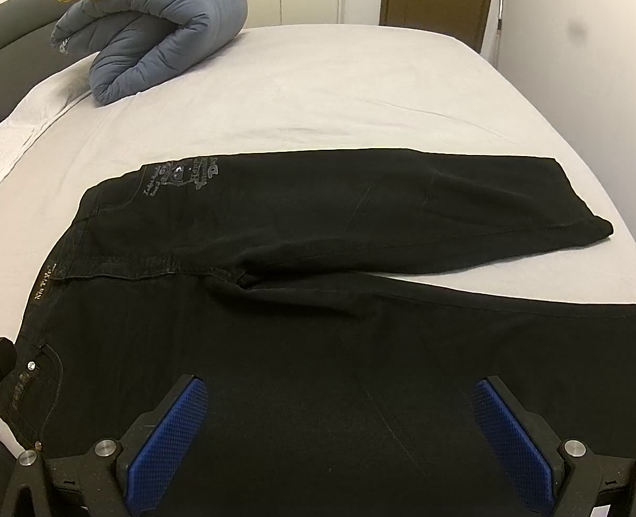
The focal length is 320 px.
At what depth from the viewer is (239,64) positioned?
93.5cm

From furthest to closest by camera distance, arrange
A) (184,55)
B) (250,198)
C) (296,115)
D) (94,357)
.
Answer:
(184,55) → (296,115) → (250,198) → (94,357)

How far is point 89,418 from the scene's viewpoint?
0.828ft

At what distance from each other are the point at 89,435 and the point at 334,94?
2.562 feet

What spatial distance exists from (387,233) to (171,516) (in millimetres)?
377

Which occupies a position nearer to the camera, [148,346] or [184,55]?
[148,346]

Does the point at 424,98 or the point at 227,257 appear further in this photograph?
the point at 424,98

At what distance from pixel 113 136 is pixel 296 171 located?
0.584 meters

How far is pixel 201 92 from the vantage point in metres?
0.780

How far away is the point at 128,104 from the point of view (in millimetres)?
830

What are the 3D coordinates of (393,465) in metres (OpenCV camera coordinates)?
(0.060, 0.168, 0.223)

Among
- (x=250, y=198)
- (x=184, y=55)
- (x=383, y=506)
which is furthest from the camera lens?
(x=184, y=55)

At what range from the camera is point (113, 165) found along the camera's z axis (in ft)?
1.919

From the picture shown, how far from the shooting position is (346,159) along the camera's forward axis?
1.570ft

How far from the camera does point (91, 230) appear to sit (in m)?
0.431

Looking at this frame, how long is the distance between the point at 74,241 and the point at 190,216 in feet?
0.731

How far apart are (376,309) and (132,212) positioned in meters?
0.388

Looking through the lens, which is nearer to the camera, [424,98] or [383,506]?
[383,506]

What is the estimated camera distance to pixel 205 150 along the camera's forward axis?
1.862ft

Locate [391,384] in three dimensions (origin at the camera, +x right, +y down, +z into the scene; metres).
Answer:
(0.065, 0.113, 0.273)

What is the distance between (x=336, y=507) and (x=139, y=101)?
3.608ft

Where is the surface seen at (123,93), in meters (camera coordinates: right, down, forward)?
(-0.702, -0.605, 0.903)

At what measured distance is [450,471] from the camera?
0.698 feet
